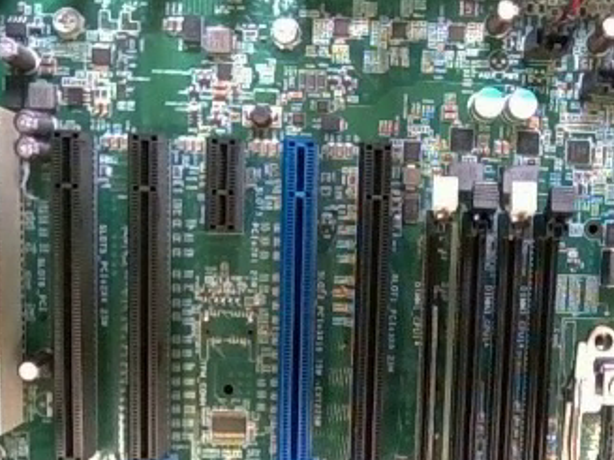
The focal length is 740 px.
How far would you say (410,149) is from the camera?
0.21m

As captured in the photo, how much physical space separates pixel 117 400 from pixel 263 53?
0.10m

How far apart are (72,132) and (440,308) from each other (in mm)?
107

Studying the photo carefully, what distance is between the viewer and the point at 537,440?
200 millimetres

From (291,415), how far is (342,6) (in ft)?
0.37

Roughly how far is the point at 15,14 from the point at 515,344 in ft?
0.53

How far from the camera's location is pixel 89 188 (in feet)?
0.68

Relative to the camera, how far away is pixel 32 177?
0.692ft

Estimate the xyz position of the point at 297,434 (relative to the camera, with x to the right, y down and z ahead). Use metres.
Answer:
(-0.003, 0.056, 0.200)

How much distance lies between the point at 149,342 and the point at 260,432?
4.0 centimetres

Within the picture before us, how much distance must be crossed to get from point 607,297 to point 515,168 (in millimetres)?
46

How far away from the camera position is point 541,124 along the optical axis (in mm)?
205

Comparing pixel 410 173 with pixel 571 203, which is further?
pixel 410 173

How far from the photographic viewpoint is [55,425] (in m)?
0.20

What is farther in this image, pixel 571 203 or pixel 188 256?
pixel 188 256

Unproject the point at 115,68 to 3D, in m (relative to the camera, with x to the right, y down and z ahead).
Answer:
(-0.051, -0.042, 0.211)

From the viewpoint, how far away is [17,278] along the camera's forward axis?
0.21 meters

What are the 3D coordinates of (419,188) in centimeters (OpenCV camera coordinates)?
(3.1, -1.1, 20.6)

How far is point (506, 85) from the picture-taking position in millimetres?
206

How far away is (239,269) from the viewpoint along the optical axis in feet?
0.69
